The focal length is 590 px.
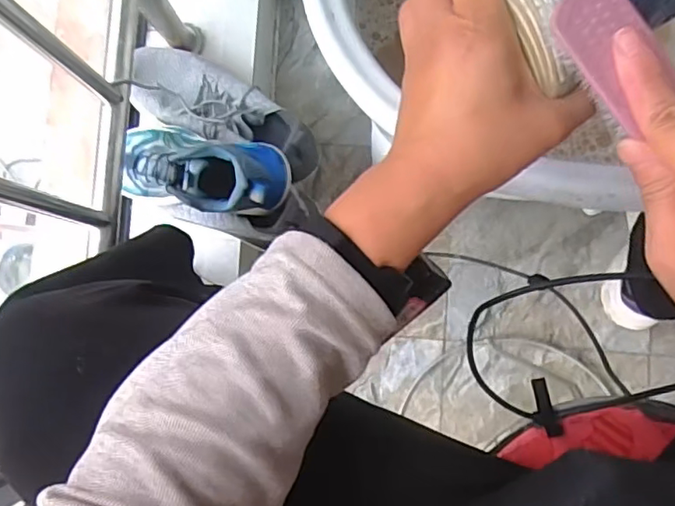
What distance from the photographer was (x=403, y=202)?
28.0cm

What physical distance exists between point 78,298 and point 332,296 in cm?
17.4

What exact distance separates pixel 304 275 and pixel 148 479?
0.355 feet

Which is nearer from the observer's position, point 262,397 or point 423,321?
point 262,397

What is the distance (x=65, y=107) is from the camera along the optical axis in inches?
34.87

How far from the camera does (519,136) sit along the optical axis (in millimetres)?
288

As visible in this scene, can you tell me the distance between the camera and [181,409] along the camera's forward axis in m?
0.26

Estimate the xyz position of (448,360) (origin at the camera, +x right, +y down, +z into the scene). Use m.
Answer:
(0.171, 0.166, 0.918)

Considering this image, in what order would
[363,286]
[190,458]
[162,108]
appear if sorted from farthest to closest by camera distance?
[162,108] → [363,286] → [190,458]

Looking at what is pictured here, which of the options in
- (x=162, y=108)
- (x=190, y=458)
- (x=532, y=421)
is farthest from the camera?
(x=162, y=108)

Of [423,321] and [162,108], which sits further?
[423,321]

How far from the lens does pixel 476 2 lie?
28.1 cm

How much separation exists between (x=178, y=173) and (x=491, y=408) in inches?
22.87

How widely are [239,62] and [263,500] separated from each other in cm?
68.8

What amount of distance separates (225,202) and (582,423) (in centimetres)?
42.9

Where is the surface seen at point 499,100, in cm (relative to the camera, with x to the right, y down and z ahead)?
(7.7, -7.3, 28.6)

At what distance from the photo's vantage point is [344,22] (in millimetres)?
465

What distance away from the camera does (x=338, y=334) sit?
274mm

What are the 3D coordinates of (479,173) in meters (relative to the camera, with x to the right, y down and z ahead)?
(0.068, -0.038, 0.286)

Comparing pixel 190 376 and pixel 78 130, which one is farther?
pixel 78 130

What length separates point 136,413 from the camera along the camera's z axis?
25.9 cm

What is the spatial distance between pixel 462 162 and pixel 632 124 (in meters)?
0.07

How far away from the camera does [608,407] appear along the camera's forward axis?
49.4 centimetres
